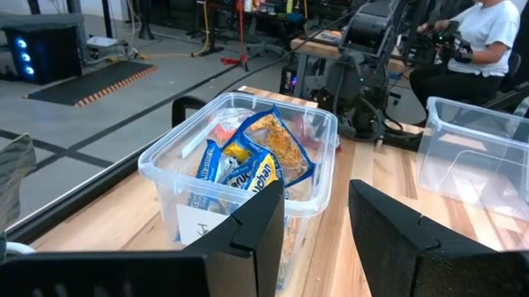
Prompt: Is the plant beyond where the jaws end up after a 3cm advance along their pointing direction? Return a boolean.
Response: True

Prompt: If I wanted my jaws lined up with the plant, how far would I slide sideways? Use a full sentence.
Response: Centering the tool tip on the plant calls for a sideways translation of 17.0cm left.

